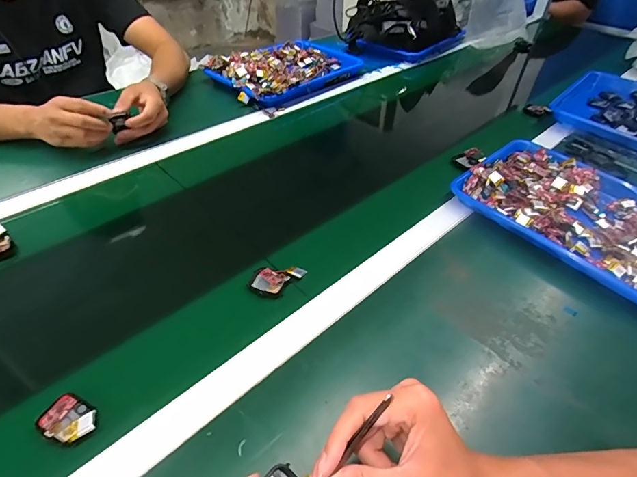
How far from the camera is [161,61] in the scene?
853mm

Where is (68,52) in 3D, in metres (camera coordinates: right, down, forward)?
(-0.587, -0.437, 0.938)

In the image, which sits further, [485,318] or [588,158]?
[588,158]

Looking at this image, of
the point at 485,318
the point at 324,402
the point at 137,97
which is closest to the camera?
the point at 324,402

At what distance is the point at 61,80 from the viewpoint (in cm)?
96.3

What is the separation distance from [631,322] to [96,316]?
0.94 meters

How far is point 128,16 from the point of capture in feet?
3.06

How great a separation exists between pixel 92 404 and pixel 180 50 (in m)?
0.79

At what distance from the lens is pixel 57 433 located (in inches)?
14.01

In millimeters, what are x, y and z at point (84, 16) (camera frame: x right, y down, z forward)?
(-534, -511, 912)

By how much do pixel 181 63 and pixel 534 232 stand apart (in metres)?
0.79

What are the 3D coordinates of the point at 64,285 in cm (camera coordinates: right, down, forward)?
(-51.7, 9.6, 81.4)

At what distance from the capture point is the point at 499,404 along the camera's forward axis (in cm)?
38.6

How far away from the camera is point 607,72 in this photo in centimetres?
92.5

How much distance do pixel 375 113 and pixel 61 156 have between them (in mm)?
1712

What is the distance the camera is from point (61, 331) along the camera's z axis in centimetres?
79.5

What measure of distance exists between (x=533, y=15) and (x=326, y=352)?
157.4 centimetres

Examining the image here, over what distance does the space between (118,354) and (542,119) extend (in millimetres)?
921

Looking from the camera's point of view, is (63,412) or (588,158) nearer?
(63,412)

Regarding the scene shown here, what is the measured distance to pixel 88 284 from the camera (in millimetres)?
851

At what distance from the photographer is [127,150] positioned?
0.71 metres

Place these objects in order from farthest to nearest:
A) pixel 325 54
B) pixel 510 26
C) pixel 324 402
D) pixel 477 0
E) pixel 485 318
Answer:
pixel 510 26 > pixel 477 0 > pixel 325 54 > pixel 485 318 > pixel 324 402

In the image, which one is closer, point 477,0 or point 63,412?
point 63,412
